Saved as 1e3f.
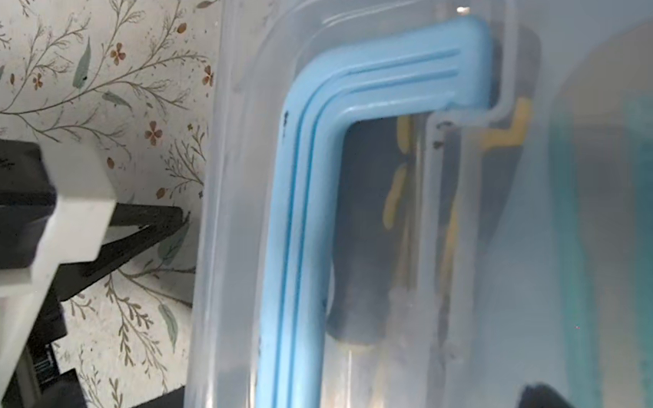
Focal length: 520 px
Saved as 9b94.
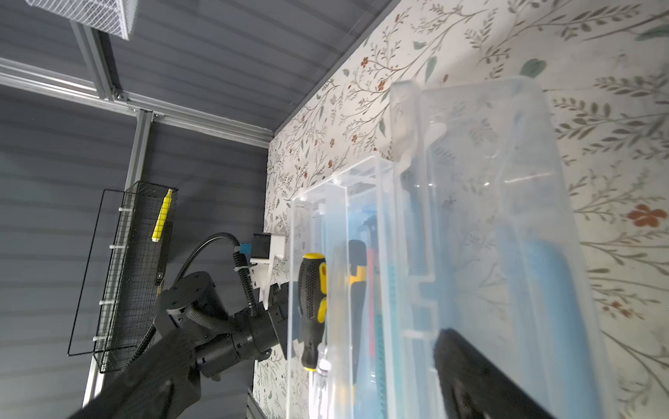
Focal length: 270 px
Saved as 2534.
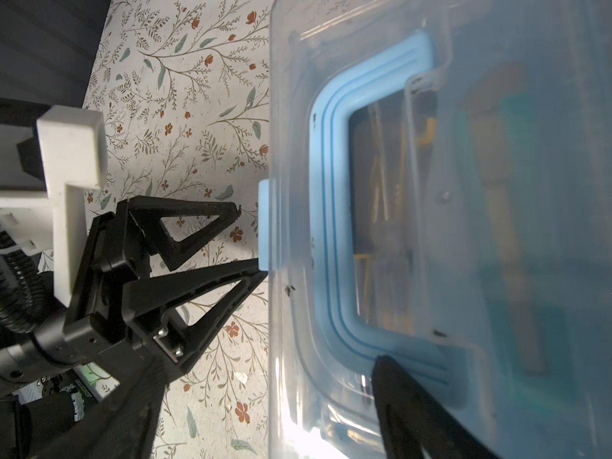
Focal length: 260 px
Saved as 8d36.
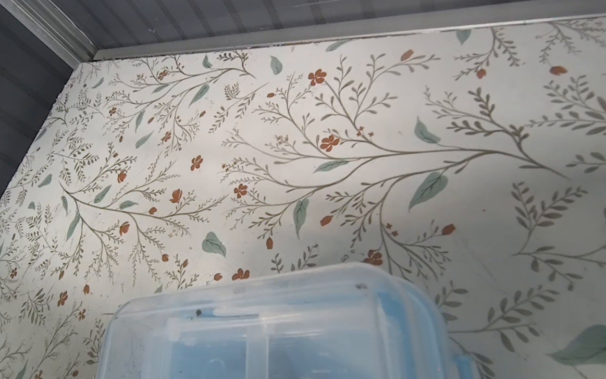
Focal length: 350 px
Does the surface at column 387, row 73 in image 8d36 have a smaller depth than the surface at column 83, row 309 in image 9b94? yes
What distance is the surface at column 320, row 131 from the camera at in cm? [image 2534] about 11.7 cm
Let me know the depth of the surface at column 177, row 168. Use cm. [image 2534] about 33.1 cm
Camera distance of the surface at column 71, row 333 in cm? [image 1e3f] about 36.0 cm
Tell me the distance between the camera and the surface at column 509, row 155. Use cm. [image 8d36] about 25.6 cm
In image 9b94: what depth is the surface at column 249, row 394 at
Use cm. about 78.4 cm
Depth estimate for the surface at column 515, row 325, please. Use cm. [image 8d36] about 20.9 cm
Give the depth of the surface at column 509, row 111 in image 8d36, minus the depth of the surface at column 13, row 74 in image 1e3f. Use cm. -11.6 cm
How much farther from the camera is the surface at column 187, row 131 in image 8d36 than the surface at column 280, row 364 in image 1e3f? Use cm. 26.1 cm
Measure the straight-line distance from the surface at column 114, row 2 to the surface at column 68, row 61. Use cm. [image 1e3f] about 5.8 cm
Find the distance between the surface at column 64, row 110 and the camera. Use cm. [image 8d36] about 54.9 cm
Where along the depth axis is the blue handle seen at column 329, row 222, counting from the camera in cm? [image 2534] about 11.4 cm
